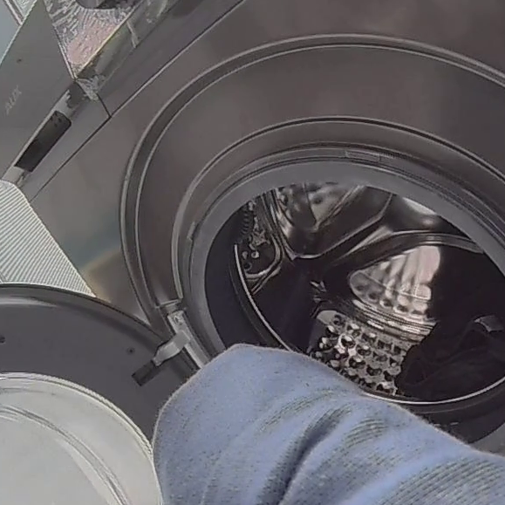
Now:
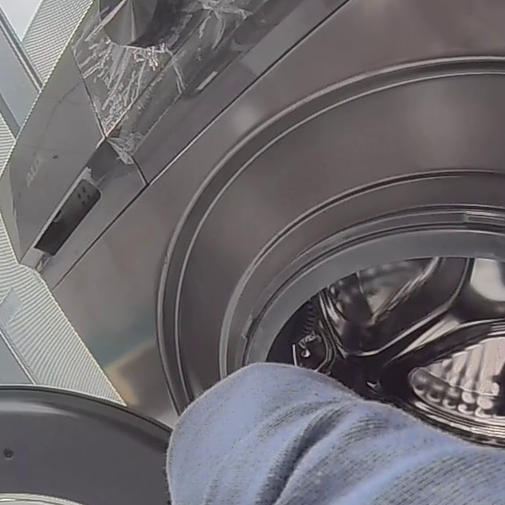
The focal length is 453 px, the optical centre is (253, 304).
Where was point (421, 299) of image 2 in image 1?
[358, 209]
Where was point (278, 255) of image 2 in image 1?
[215, 175]
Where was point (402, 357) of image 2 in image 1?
[343, 260]
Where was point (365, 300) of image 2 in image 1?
[310, 208]
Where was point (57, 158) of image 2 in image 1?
[32, 92]
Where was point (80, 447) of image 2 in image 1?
[60, 332]
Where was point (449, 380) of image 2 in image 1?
[386, 283]
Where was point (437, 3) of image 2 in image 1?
out of view
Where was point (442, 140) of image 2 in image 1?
[333, 95]
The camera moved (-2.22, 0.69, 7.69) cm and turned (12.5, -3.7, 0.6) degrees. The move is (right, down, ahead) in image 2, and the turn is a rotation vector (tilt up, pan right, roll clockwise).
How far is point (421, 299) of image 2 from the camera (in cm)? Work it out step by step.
In image 1: (358, 209)
Lens distortion: too large to triangulate
Depth ≈ 53.1 cm
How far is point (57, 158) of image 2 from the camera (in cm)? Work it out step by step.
In image 1: (32, 92)
Lens distortion: too large to triangulate
Depth ≈ 31.4 cm
